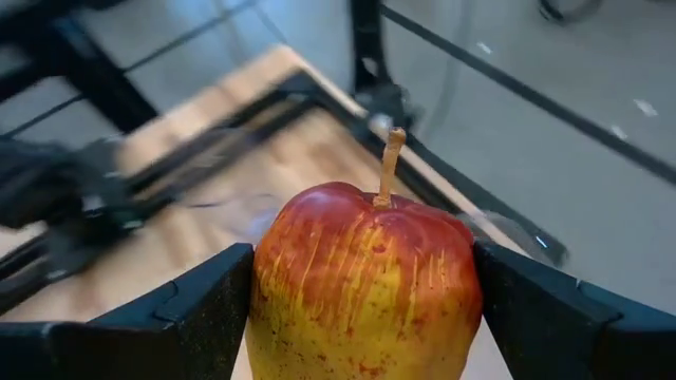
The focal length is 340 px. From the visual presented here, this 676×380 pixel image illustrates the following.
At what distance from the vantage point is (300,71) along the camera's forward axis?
537mm

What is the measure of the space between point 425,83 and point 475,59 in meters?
0.287

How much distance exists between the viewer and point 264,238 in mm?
103

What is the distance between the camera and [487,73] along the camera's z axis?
1621 mm

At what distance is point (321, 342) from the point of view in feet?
0.274

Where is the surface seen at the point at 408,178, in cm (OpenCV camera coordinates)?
(8.9, -1.8, 41.5)

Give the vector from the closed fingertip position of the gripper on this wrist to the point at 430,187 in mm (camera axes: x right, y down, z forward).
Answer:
(101, -26, 293)

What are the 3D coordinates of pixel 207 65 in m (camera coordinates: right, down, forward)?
(-0.761, -0.766, 2.053)

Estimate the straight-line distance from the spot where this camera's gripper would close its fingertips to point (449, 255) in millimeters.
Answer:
27

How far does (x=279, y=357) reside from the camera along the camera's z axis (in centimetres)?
9.0

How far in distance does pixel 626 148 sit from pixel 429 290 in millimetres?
1624

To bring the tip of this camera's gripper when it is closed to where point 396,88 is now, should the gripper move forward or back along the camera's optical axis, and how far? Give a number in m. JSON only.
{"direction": "forward", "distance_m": 0.339}

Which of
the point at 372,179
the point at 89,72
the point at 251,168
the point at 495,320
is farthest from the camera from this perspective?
the point at 89,72

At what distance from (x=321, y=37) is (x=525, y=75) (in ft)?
3.594

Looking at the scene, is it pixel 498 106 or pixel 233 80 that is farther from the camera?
pixel 498 106

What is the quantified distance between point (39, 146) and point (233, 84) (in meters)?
0.285

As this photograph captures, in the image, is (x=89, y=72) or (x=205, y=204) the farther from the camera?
(x=89, y=72)

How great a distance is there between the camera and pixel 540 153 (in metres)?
1.350

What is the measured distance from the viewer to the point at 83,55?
2.347 feet

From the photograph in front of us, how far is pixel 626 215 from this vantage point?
1172 mm

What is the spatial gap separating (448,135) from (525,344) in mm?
1486

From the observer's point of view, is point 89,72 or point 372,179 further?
point 89,72

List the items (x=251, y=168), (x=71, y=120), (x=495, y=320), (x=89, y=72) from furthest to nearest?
1. (x=71, y=120)
2. (x=89, y=72)
3. (x=251, y=168)
4. (x=495, y=320)

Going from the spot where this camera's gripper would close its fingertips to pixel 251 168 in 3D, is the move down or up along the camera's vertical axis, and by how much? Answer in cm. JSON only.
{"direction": "up", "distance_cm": 5.4}

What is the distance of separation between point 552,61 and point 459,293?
1.870 m

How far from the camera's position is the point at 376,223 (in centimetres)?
9.1

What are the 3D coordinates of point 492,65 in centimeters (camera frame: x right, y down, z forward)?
(75.3, -60.9, 162.7)
